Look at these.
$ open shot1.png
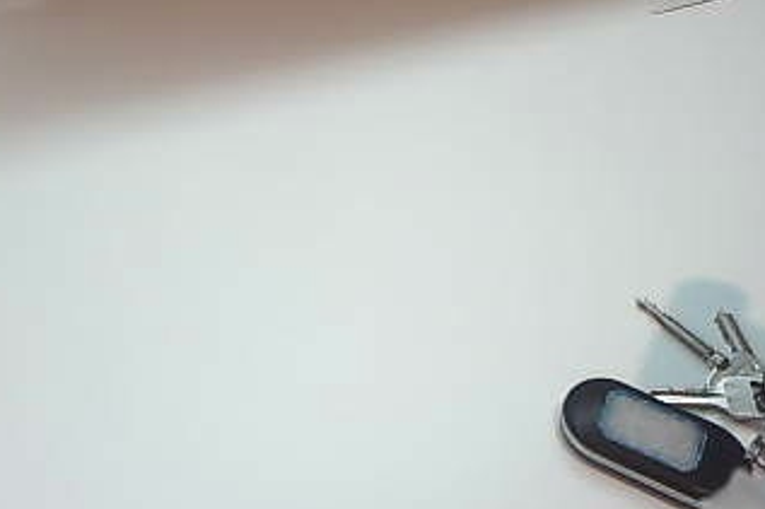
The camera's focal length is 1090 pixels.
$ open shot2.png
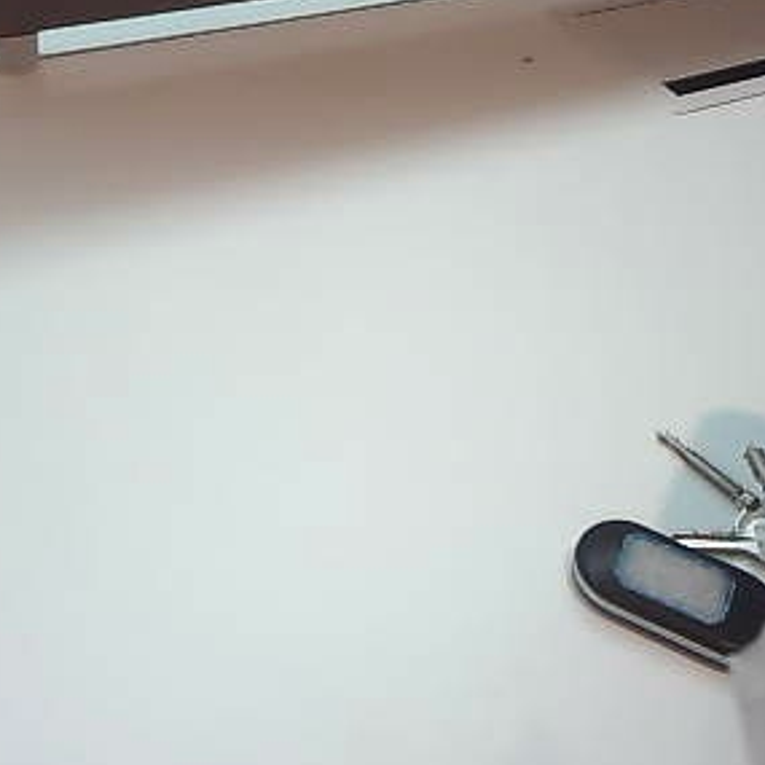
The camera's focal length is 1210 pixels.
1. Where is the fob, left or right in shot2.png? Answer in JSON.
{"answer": "right"}
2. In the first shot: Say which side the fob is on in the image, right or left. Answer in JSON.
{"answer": "right"}
